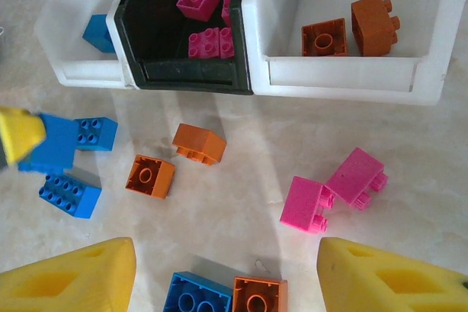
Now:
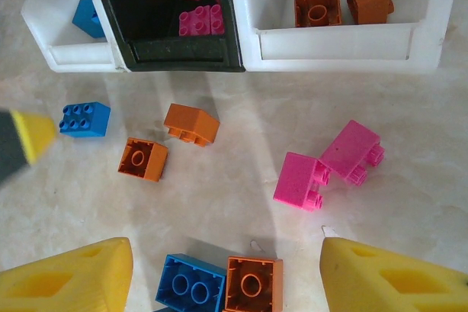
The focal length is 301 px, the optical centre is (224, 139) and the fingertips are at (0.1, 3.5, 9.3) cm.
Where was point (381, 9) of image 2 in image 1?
[385, 40]
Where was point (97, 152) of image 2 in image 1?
[104, 167]
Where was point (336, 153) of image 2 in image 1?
[341, 179]
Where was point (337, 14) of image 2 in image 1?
[342, 44]
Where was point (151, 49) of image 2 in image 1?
[161, 69]
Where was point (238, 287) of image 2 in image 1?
[244, 308]
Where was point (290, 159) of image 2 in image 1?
[296, 183]
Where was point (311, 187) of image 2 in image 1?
[316, 212]
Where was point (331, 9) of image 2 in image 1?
[337, 37]
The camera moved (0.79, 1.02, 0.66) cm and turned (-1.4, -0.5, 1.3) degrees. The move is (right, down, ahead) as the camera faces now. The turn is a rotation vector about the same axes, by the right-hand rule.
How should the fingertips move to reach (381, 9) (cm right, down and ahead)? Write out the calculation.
Match in image 1: (385, 40)
Lens distortion: small
Corrected for the turn = (385, 40) rotated by (1.4, 0.5, -1.3) degrees = (387, 28)
Disparity in y = 28 - 9 = 19 px
Pixels from centre = 28 - 139 = -111 px
Depth = (focal length · move down - pixels from centre · move ahead) / disparity = (301 · 1.02 - (-111) · 0.66) / 19 = (307.02 - (-73.26)) / 19 = 380.28 / 19 = 20.0 cm
Right of the camera ≈ 10.5 cm
Down from the camera ≈ -8.8 cm
From the fingertips = (right, down, depth) - fingertips = (10.5, -8.8, 20.0) - (0.1, 3.5, 9.3) = (10.4, -12.3, 10.7) cm
Between the fingers? no
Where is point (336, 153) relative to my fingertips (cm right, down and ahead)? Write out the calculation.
Match in image 1: (341, 179)
Lens distortion: small
Corrected for the turn = (341, 179) rotated by (1.4, 0.5, -1.3) degrees = (344, 169)
Disparity in y = 169 - 153 = 16 px
Pixels from centre = 169 - 139 = 30 px
Depth = (focal length · move down - pixels from centre · move ahead) / disparity = (301 · 1.02 - 30 · 0.66) / 16 = (307.02 - 19.8) / 16 = 287.22 / 16 = 18.0 cm
Right of the camera = (x - centre x) · depth / focal length = (336 - 224) · 18.0 / 301 = 6.7 cm
Down from the camera = (y - centre y) · depth / focal length = (153 - 139) · 18.0 / 301 = 0.8 cm
From the fingertips = (right, down, depth) - fingertips = (6.7, 0.8, 18.0) - (0.1, 3.5, 9.3) = (6.6, -2.7, 8.7) cm
Between the fingers? no
